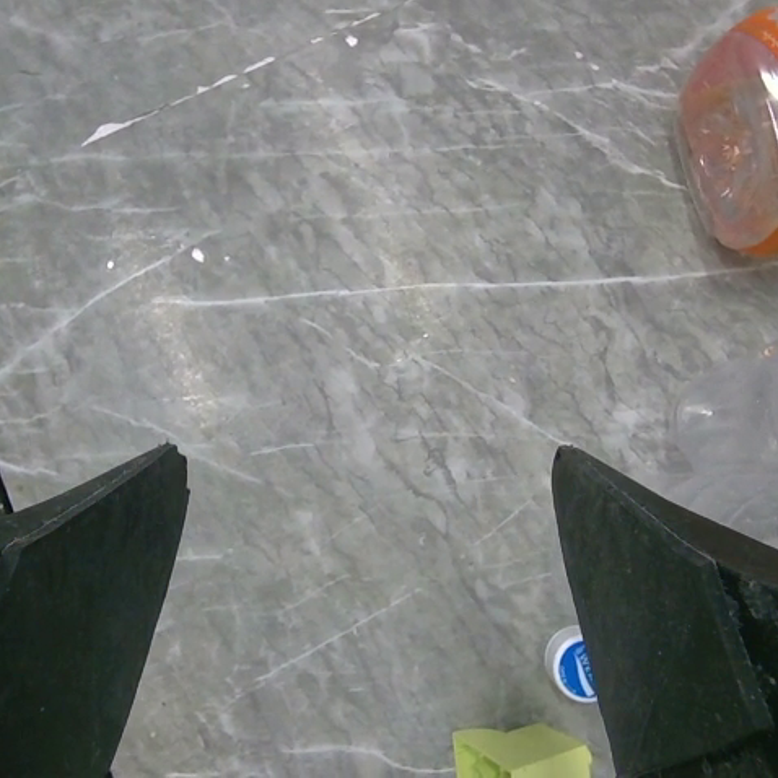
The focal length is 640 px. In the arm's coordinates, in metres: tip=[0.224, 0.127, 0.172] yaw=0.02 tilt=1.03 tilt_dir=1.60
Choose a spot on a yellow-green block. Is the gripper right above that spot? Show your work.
Yellow-green block: at (531, 752)
Going straight down, the gripper lands at: (388, 475)
Error right in the image ≈ 0.062 m
Error up in the image ≈ -0.115 m
Image right, in the arm's axes = (cos(yaw), sin(yaw)) = (cos(0.02), sin(0.02)) = (1.000, 0.020)
Image up, in the arm's axes = (-sin(yaw), cos(yaw)) = (-0.020, 1.000)
Move = error right * image right + error up * image up = 0.062 * (1.000, 0.020) + (-0.115) * (-0.020, 1.000) = (0.064, -0.114) m
Target = tip + move = (0.224, 0.127) + (0.064, -0.114) = (0.288, 0.013) m
Length of the move = sqrt(0.064^2 + (-0.114)^2) = 0.131 m
Lined up (within 0.02 m)? 0.131 >= 0.02, so no
